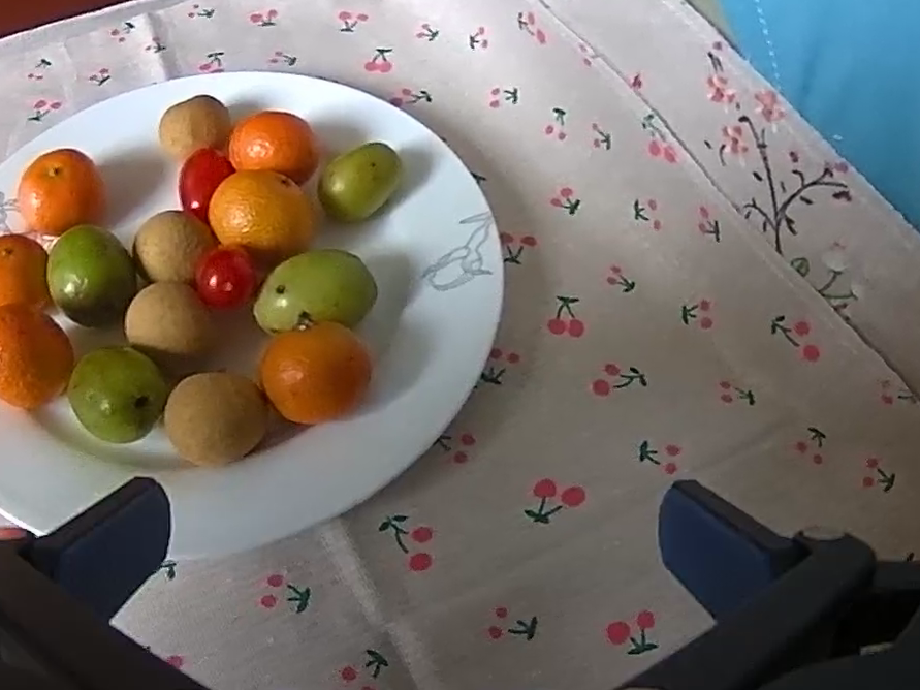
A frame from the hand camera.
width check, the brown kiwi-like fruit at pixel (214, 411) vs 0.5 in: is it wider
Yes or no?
Yes.
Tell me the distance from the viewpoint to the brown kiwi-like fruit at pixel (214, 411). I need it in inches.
The depth is 7.9 in.
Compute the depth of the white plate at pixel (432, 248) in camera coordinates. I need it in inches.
The depth is 10.1 in.
